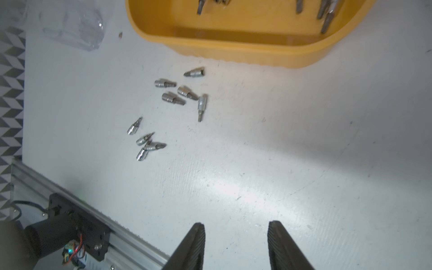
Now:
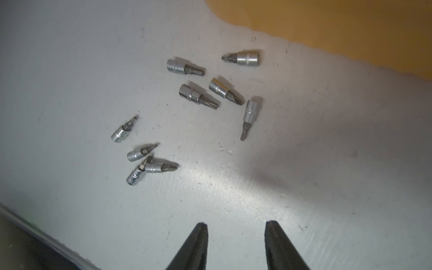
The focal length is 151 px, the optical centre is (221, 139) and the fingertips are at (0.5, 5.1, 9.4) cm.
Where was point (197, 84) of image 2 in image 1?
[172, 92]
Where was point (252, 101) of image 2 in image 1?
[202, 97]
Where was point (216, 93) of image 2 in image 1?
[182, 95]
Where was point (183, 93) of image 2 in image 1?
[164, 98]
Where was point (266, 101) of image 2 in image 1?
[211, 96]
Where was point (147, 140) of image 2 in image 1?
[148, 131]
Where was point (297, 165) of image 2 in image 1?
[232, 133]
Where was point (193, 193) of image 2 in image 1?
[176, 162]
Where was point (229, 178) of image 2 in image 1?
[195, 148]
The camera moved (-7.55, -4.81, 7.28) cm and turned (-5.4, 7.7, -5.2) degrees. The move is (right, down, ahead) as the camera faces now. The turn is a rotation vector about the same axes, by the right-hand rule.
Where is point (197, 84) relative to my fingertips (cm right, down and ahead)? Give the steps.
In image 1: (172, 92)
Lens distortion: small
With the camera's turn undone = (172, 92) rotated by (5.4, -7.7, 5.2) degrees = (152, 67)
Shift in x = 152 - 197 = -45 px
Pixels from centre = 152 - 221 = -69 px
Depth = (focal length * move right - pixels from centre * move ahead) / shift = (151 * (-7.55) - (-69) * 7.28) / (-45) = (-1140.05 - (-502.32)) / (-45) = -637.73 / (-45) = 14.2 cm
Right of the camera: about -2.2 cm
Down from the camera: about -4.8 cm
Offset = (right, down, depth) - fingertips = (-2.2, -4.8, 14.2) - (0.5, 5.1, 9.4) = (-2.7, -9.9, 4.8) cm
Would the fingertips close on that exact spot? no
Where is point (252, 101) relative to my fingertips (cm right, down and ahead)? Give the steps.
In image 1: (202, 97)
Lens distortion: small
With the camera's turn undone = (202, 97) rotated by (5.4, -7.7, 5.2) degrees = (185, 77)
Shift in x = 185 - 252 = -67 px
Pixels from centre = 185 - 221 = -36 px
Depth = (focal length * move right - pixels from centre * move ahead) / shift = (151 * (-7.55) - (-36) * 7.28) / (-67) = (-1140.05 - (-262.08)) / (-67) = -877.97 / (-67) = 13.1 cm
Right of the camera: about 2.7 cm
Down from the camera: about -3.0 cm
Offset = (right, down, depth) - fingertips = (2.7, -3.0, 13.1) - (0.5, 5.1, 9.4) = (2.2, -8.1, 3.7) cm
Would the fingertips close on that exact spot? no
